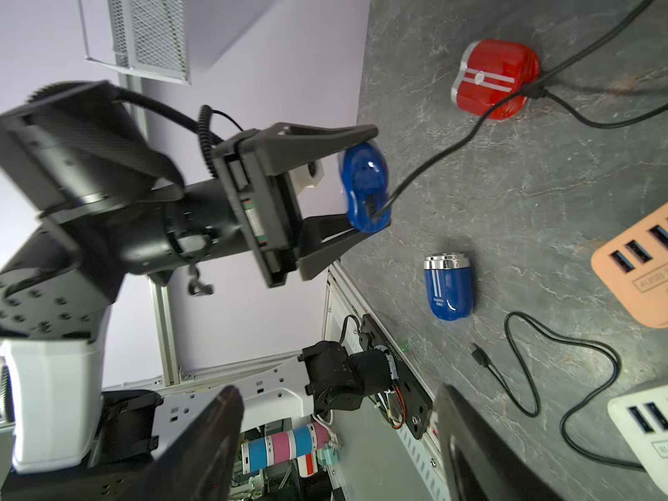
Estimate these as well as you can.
Estimate the distance from the camera to the surface at (518, 165).
A) 4.0 centimetres B) 7.4 centimetres C) 25.3 centimetres D) 13.7 centimetres

C)

From the surface at (120, 203), how far is the surface at (638, 103)?
A) 32.5 centimetres B) 56.5 centimetres C) 170.4 centimetres D) 98.1 centimetres

A)

The surface at (638, 103) vs the surface at (302, 402), which is nearer the lens?
A) the surface at (302, 402) B) the surface at (638, 103)

B)

I want to know how far the surface at (120, 203) is from the camera.
A) 22.8 centimetres B) 31.9 centimetres C) 11.6 centimetres D) 16.2 centimetres

D)

distance the surface at (302, 402) and the surface at (598, 18)
A) 45.8 centimetres B) 89.1 centimetres

A)

How far away from the viewer does the surface at (598, 18) sit?
A) 28.9 centimetres B) 19.2 centimetres

B)

From where this photo was taken, how far away is the surface at (358, 236)?
A) 7.0 centimetres B) 20.7 centimetres C) 12.0 centimetres D) 35.7 centimetres

B)

